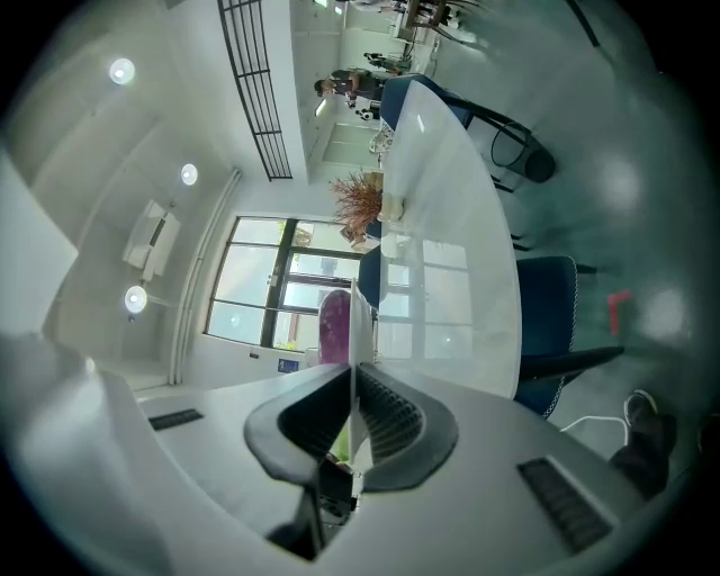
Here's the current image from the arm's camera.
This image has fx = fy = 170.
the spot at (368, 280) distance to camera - 1013 mm
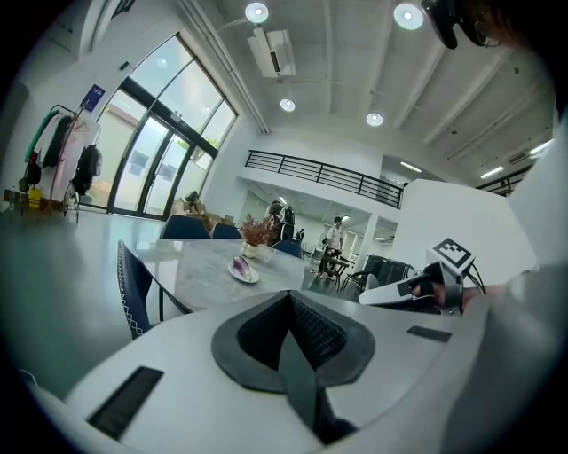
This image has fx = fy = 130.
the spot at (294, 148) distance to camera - 4875 mm
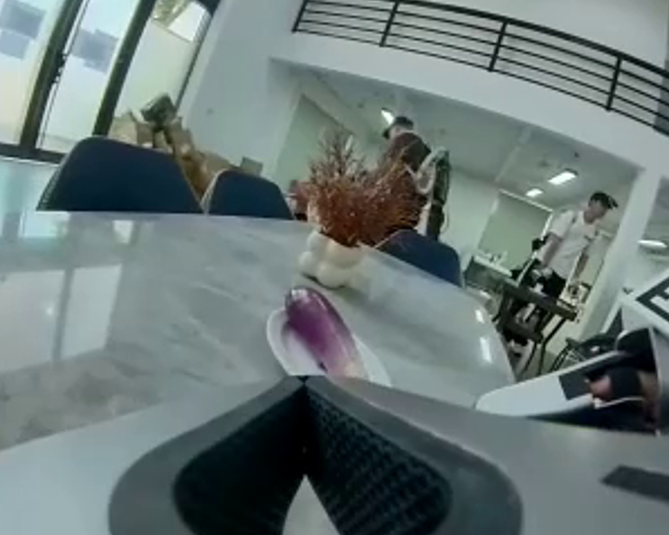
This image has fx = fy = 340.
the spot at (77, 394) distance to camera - 186 mm
